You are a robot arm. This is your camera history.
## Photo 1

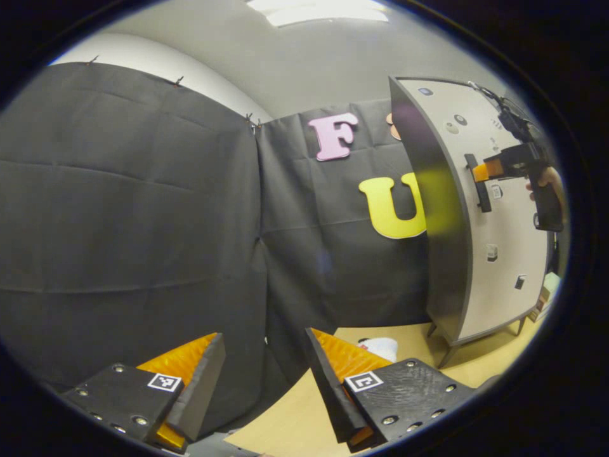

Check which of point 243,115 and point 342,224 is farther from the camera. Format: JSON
{"result": "point 243,115"}

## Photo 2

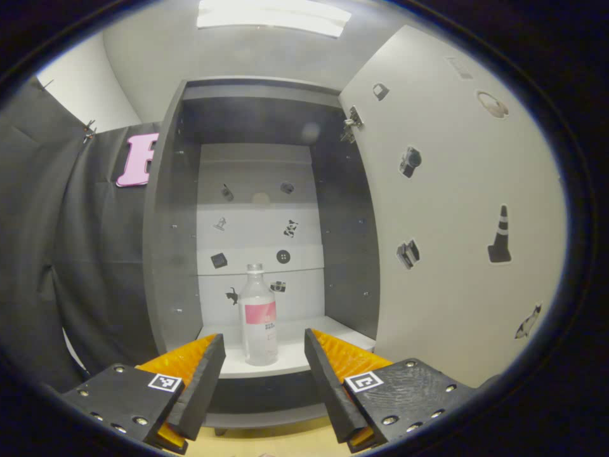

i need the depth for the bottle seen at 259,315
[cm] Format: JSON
{"result_cm": 28.1}

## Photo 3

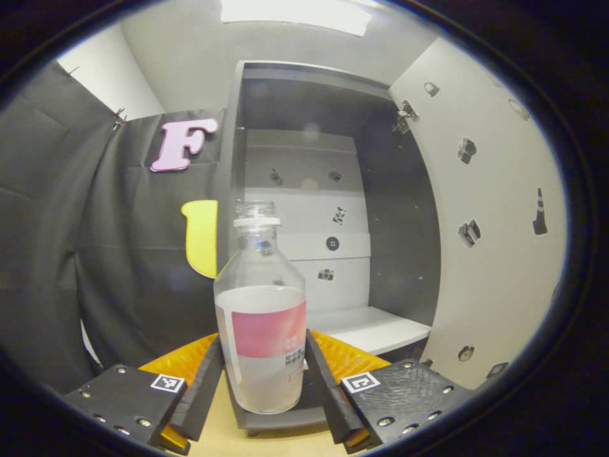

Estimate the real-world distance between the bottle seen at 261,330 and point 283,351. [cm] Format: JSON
{"result_cm": 2.4}

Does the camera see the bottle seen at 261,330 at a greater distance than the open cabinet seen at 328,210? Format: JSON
{"result": false}

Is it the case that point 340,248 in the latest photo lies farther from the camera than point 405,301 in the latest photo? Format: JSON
{"result": true}

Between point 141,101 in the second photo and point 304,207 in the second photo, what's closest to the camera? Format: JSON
{"result": "point 304,207 in the second photo"}

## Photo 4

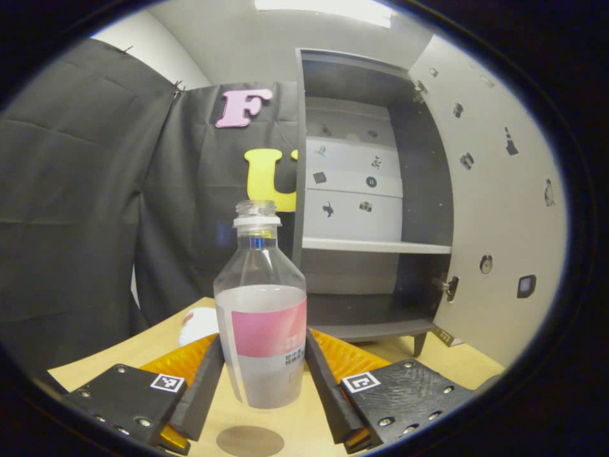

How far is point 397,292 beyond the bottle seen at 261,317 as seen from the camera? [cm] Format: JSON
{"result_cm": 50.4}

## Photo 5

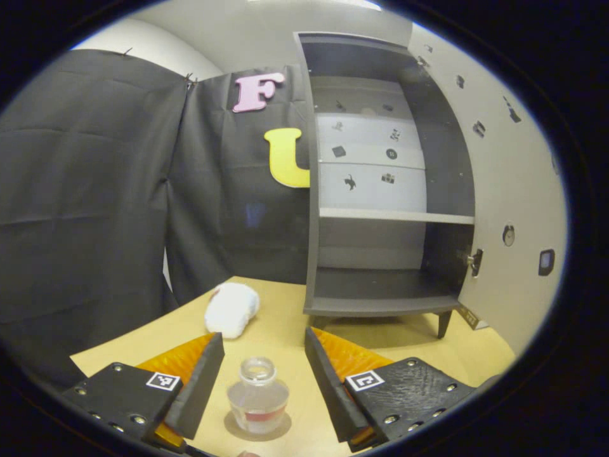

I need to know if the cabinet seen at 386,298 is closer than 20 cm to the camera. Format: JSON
{"result": false}

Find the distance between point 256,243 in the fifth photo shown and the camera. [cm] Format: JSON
{"result_cm": 88.4}

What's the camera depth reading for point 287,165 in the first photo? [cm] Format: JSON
{"result_cm": 108.3}

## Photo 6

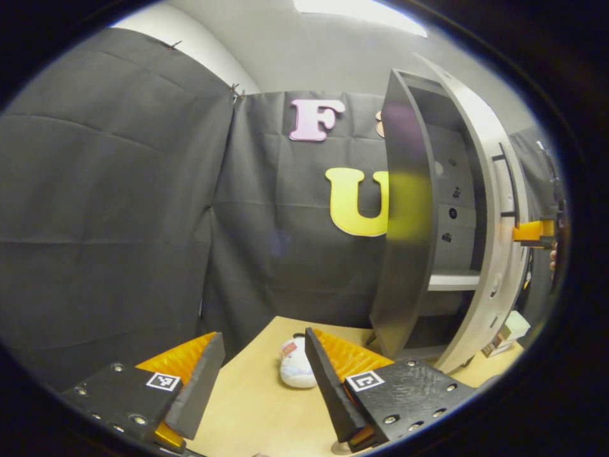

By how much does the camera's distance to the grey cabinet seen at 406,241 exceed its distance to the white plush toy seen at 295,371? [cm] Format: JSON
{"result_cm": 10.7}

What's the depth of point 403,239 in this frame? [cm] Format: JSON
{"result_cm": 50.3}

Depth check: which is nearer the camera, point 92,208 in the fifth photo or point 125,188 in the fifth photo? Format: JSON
{"result": "point 92,208 in the fifth photo"}

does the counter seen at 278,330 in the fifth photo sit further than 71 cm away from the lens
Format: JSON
{"result": false}

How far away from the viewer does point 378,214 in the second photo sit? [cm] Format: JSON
{"result_cm": 34.1}

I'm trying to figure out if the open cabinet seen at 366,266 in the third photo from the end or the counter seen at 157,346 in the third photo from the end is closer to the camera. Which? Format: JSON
{"result": "counter"}

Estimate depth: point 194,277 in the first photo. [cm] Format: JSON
{"result_cm": 62.6}

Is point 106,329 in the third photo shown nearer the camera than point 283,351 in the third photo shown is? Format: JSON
{"result": false}

